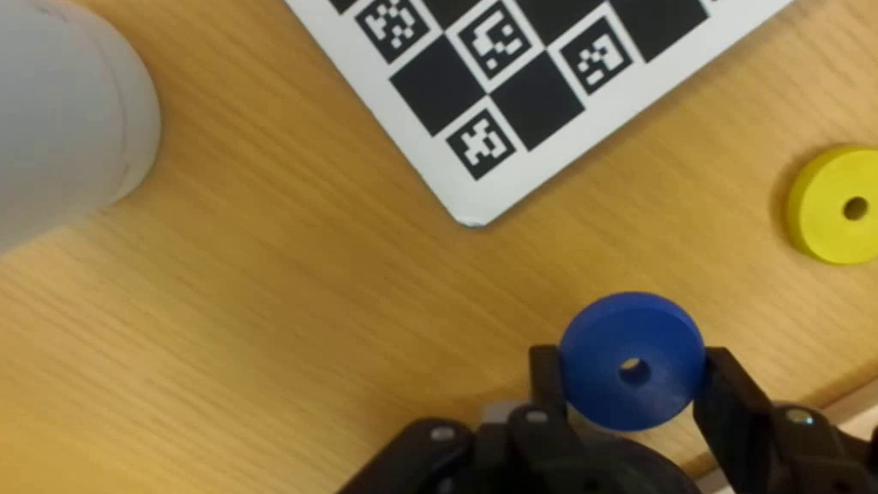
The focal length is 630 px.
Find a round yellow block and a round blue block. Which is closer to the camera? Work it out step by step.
Round yellow block: at (851, 197), depth ~ 19.2 cm
Round blue block: at (630, 343), depth ~ 15.9 cm
Comparison: 15.9 < 19.2
Closer: round blue block
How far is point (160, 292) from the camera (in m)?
0.205
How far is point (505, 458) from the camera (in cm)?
12.1
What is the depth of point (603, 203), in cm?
19.8
